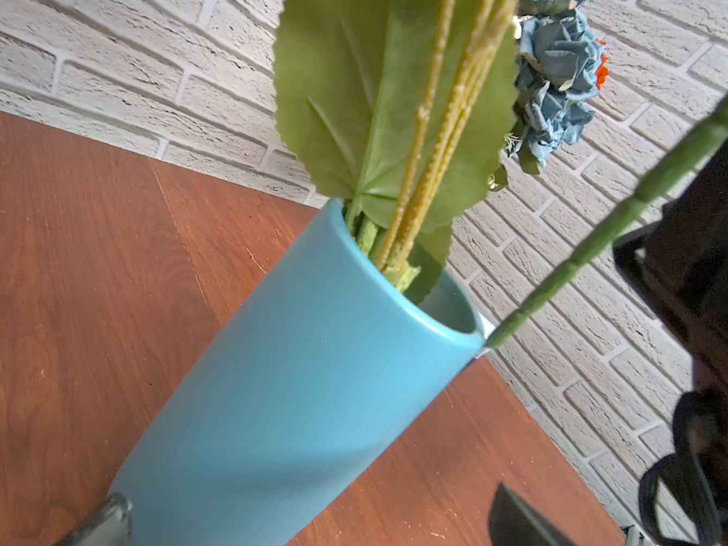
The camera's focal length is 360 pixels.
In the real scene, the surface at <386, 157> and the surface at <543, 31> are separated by 404mm, point to point.
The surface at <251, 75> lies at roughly 520mm from the camera.
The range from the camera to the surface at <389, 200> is 119mm.
